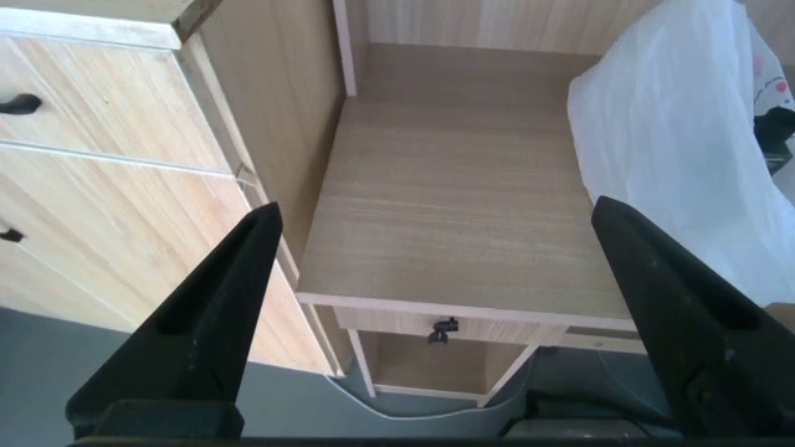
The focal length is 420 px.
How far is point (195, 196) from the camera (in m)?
0.432
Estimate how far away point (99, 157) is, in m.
0.406
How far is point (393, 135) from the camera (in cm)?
57.2
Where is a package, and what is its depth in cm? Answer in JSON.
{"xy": [661, 103], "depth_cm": 39.0}
